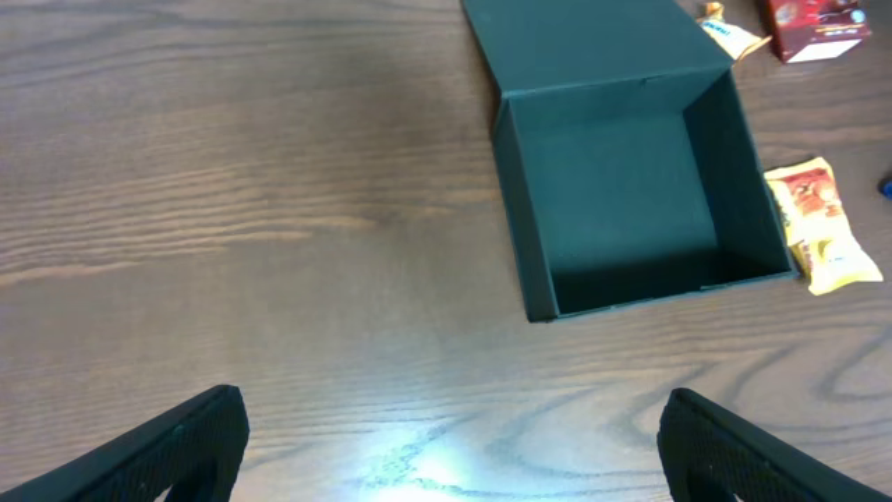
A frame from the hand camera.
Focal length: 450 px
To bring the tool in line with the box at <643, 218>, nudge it right.
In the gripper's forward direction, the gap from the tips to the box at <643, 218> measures 0.333 meters.
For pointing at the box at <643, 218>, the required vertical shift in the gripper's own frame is down.
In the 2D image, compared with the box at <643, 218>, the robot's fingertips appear lower.
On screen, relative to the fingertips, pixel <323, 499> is lower.
